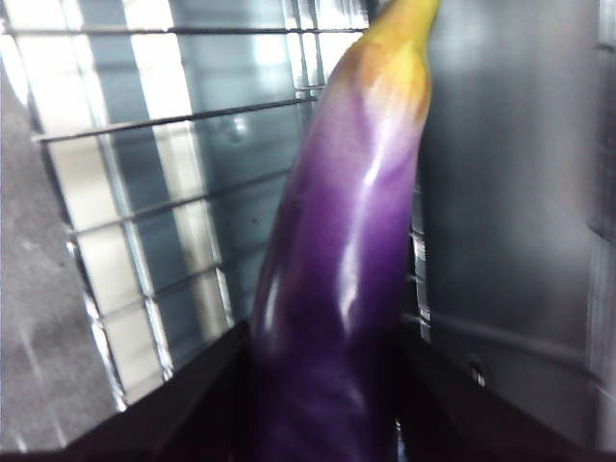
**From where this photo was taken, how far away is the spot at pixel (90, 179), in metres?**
0.178 m

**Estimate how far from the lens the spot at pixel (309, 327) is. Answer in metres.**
0.085 m

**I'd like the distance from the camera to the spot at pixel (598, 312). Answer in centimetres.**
20.2 cm

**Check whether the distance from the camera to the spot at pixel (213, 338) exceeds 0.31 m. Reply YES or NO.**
NO

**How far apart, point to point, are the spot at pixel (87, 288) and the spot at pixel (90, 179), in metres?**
0.045 m

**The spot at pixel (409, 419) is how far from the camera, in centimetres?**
9.7 cm

